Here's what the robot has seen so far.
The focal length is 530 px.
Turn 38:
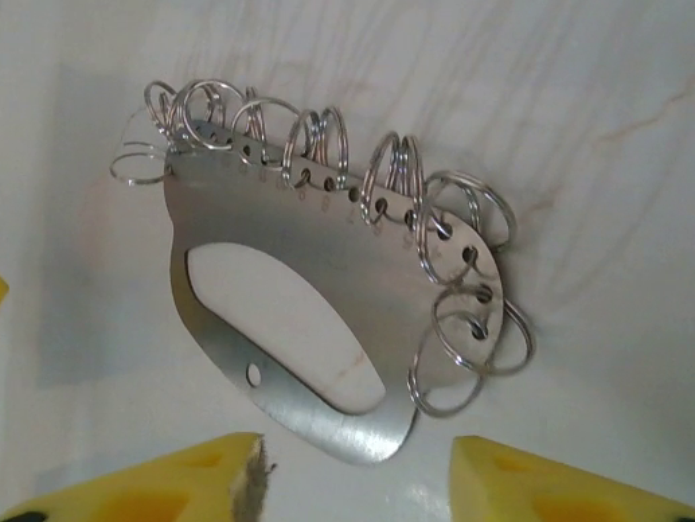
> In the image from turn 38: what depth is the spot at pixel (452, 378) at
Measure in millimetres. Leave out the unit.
129
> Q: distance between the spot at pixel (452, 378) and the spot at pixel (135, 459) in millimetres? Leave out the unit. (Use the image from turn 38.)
181
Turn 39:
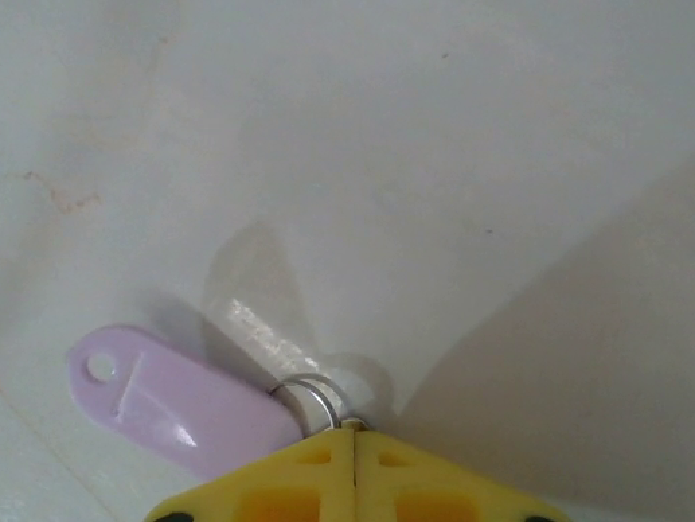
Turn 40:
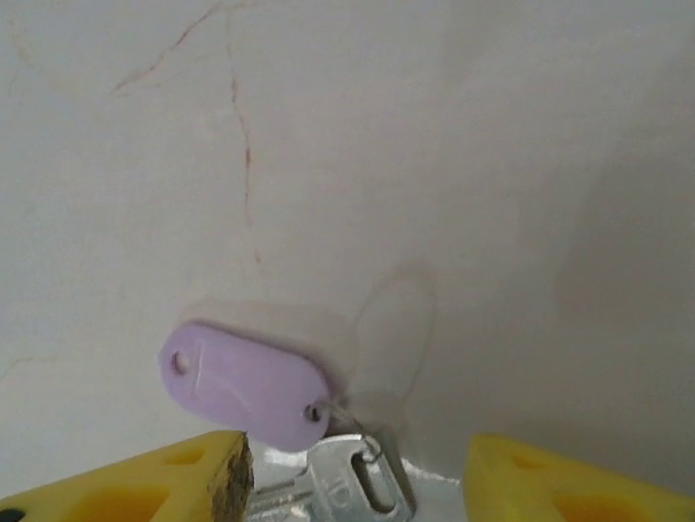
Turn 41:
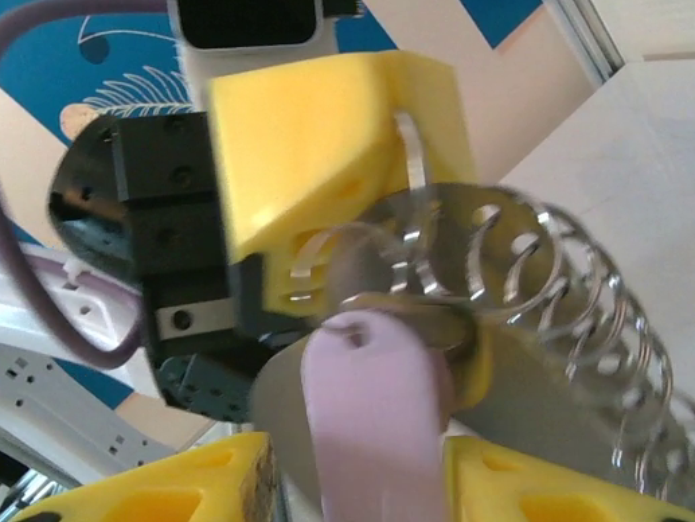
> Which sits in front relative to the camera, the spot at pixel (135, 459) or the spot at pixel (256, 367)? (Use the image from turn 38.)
spot at pixel (256, 367)
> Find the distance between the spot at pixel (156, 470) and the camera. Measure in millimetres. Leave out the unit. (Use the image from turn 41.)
75
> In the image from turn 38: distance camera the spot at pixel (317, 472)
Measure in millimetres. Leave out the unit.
162
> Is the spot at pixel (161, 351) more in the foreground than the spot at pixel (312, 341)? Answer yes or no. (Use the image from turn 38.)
no
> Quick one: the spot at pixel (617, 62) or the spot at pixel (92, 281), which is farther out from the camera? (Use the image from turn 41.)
spot at pixel (617, 62)
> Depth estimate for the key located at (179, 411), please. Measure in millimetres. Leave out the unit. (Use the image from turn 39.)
109
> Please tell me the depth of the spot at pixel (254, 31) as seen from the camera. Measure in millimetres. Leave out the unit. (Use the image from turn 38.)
177
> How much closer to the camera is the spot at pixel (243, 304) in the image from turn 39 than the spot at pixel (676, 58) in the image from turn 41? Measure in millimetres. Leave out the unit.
583
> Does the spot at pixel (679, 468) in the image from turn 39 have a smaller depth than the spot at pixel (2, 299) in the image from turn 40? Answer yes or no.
yes
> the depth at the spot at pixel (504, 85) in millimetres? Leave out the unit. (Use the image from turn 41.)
789
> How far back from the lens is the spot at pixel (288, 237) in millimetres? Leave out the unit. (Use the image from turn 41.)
92
